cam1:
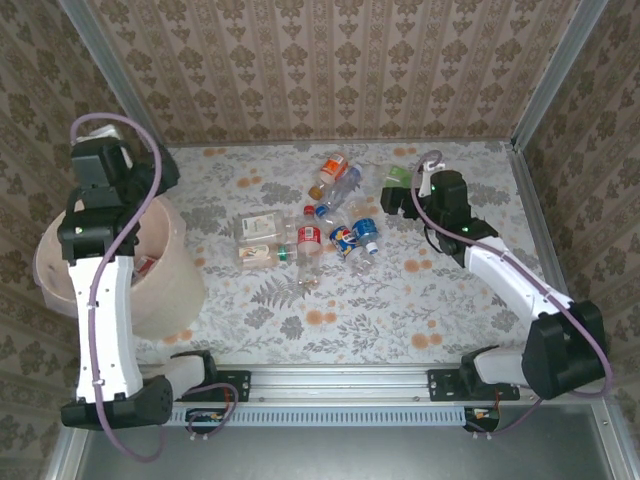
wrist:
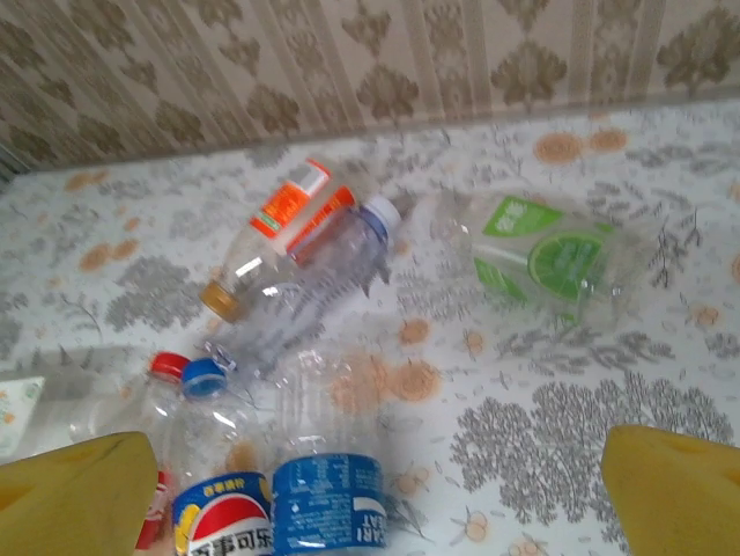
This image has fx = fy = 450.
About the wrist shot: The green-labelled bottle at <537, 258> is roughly 66 millimetres across.
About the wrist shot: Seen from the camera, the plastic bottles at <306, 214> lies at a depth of 368 millimetres.
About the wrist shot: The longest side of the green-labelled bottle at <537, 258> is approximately 158 millimetres.
